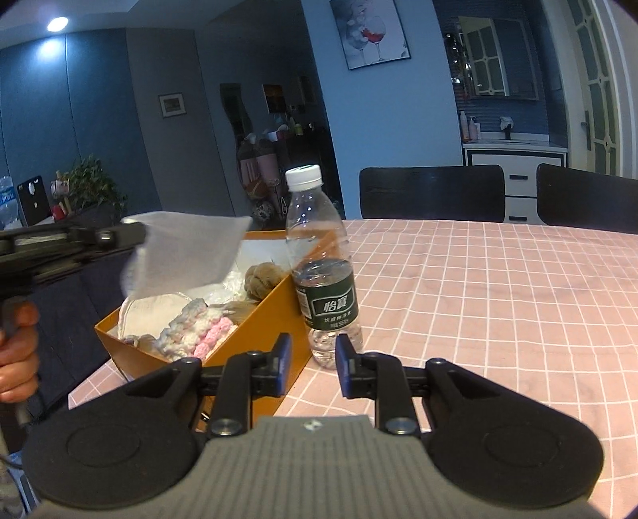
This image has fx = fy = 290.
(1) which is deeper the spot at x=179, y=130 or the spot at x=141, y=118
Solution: spot at x=179, y=130
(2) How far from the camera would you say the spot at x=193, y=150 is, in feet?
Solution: 8.2
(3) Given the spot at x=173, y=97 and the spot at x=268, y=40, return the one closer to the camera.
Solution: spot at x=173, y=97
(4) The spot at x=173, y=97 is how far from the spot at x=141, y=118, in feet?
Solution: 1.4
